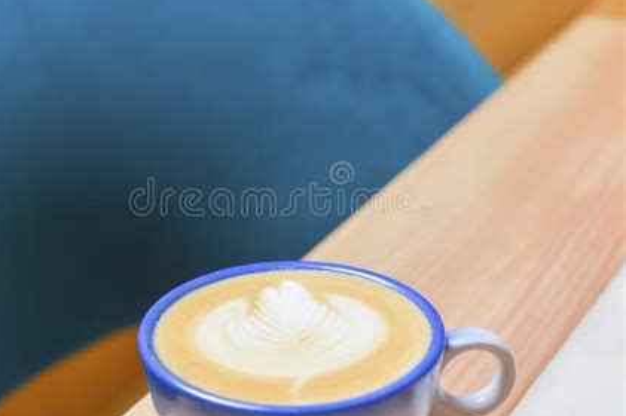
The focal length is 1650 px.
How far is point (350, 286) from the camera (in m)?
0.555
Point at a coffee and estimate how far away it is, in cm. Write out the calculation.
Position in the image: (293, 338)
Edge pixels: (153, 340), (430, 335)
Span in pixels = √((430 - 153)² + (340 - 335)²) = 277 px
True span ≈ 8.8 cm
Distance = focal length · true span / span in pixels = 1650 · 8.8 / 277 = 52.4 cm
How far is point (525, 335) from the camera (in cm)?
64.2
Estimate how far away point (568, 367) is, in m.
0.613
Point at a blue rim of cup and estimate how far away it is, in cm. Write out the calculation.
Position in the image: (284, 409)
Edge pixels: (139, 343), (442, 338)
Span in pixels = √((442 - 139)² + (343 - 338)²) = 303 px
True span ≈ 9.3 cm
Distance = focal length · true span / span in pixels = 1650 · 9.3 / 303 = 50.6 cm
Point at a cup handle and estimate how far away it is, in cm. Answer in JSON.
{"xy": [476, 400], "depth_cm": 54.0}
